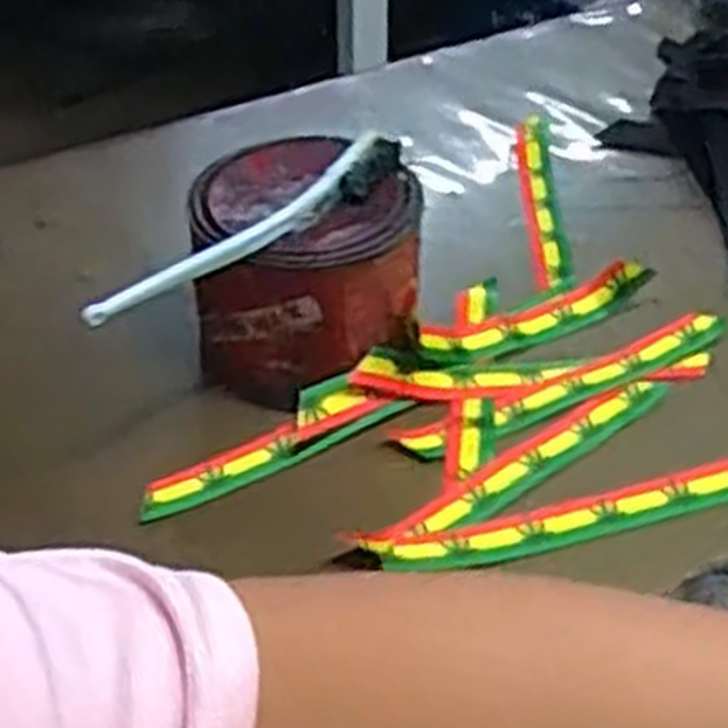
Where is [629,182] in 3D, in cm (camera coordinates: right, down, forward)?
(15.4, -10.6, 70.1)

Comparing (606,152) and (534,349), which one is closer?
(534,349)

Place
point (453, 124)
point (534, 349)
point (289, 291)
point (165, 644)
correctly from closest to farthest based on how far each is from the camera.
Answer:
point (165, 644) → point (289, 291) → point (534, 349) → point (453, 124)

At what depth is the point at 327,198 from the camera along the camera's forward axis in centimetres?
52.8

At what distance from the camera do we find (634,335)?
589mm

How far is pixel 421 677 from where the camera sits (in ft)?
0.86

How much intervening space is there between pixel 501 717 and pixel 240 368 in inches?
12.13

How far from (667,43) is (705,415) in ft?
1.28

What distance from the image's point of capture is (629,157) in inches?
28.41

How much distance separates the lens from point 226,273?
51.2 cm

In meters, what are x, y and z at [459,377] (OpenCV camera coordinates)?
(0.044, 0.005, 0.559)

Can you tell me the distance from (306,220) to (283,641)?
279mm

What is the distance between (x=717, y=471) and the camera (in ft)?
1.72

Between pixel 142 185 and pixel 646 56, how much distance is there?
0.38 m

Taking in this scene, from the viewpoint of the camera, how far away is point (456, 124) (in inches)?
31.04

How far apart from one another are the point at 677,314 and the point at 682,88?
20.4cm

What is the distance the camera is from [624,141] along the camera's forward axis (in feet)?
2.41

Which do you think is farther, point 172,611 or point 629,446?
point 629,446

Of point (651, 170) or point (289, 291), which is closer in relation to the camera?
point (289, 291)

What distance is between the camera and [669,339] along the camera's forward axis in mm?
584

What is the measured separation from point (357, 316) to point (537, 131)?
0.25 m

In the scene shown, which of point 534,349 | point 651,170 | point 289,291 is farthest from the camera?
point 651,170

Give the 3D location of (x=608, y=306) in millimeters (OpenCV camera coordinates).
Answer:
(120, -29, 601)
